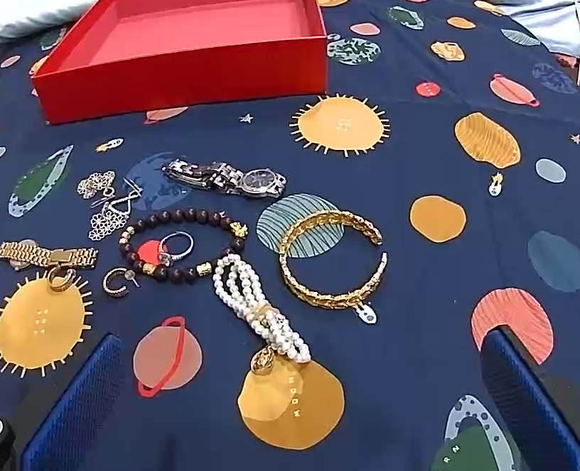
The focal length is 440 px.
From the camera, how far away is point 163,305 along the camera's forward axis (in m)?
0.221

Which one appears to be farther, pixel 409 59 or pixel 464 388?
pixel 409 59

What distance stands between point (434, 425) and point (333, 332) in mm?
66

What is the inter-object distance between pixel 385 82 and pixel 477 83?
0.274ft

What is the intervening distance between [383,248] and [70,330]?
175 millimetres

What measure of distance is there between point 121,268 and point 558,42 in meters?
0.614

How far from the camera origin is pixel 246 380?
7.62 inches

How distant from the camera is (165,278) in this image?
23.0 centimetres

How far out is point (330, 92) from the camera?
1.092ft

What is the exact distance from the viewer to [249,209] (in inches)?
10.26

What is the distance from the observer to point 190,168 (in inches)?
11.01

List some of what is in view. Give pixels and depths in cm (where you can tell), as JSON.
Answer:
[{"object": "dark bead bracelet", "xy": [181, 245]}, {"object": "gold bangle", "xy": [334, 261]}, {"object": "pearl strand", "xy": [263, 307]}, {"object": "silver watch", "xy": [227, 176], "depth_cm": 26.8}, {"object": "empty red box", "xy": [195, 41]}, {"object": "gold watch", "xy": [47, 256], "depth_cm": 24.2}]

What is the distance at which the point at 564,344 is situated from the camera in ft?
0.618

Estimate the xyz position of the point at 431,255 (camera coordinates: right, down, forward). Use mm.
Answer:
(77, 11, 231)

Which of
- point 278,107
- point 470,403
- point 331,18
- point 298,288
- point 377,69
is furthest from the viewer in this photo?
point 331,18

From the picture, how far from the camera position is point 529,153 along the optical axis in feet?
0.922

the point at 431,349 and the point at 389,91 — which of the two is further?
the point at 389,91

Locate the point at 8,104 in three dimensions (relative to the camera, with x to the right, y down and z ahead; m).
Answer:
(-0.292, -0.130, 0.373)
